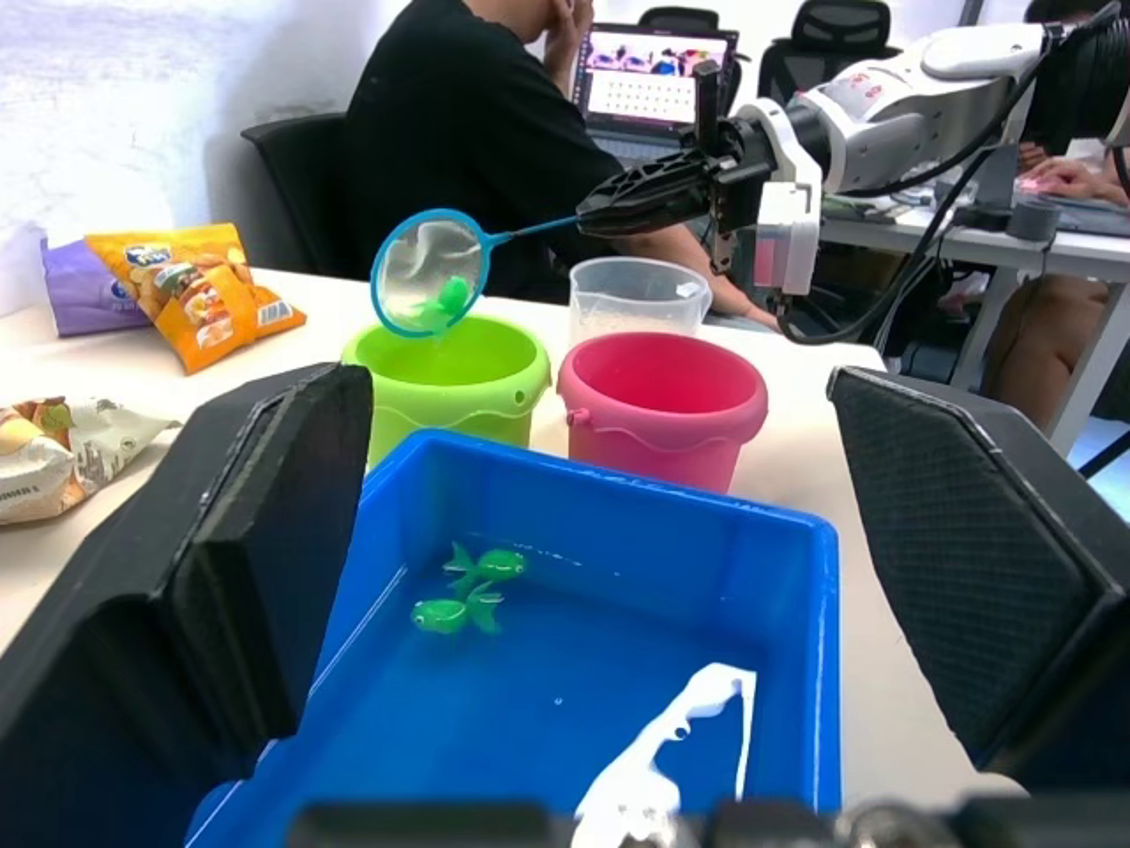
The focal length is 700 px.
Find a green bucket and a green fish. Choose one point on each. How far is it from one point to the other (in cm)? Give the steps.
Green bucket: at (445, 396), depth: about 34.4 cm
Green fish: at (445, 617), depth: about 31.4 cm
Gap in the image plane: about 10.1 cm
Depth gap = 34.4 - 31.4 = 3.0 cm
Distance = sqrt(gap in the image plane^2 + depth gap^2) = sqrt(10.1^2 + 3.0^2) = 10.5 cm
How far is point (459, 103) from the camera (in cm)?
85.8
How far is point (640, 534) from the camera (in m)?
0.32
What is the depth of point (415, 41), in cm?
84.8
